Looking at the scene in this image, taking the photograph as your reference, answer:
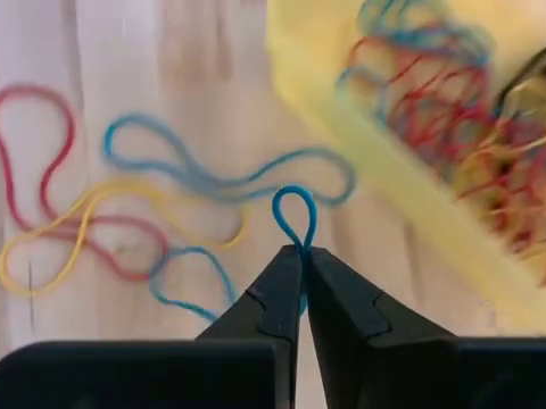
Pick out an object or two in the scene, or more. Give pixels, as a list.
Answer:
- blue band [295,216]

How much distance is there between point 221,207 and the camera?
210 mm

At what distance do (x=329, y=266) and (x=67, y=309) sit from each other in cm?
16.5

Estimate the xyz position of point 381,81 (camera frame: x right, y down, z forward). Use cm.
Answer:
(6.7, -7.6, 22.8)

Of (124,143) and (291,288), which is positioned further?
(124,143)

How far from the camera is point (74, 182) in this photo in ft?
0.667

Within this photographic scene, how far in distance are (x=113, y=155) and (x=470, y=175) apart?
206mm

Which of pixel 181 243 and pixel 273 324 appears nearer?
pixel 273 324

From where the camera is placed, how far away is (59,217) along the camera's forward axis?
0.652ft

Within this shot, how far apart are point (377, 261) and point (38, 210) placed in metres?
0.191

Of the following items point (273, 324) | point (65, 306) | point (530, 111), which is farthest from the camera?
point (530, 111)

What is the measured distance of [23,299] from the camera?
193 millimetres

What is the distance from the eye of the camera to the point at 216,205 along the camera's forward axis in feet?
0.690

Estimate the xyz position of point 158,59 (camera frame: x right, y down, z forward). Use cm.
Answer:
(-6.7, -8.6, 21.8)

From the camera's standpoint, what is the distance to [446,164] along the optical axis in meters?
0.219

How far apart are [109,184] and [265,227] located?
9.0 centimetres

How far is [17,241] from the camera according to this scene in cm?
19.6

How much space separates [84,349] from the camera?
3.5 centimetres
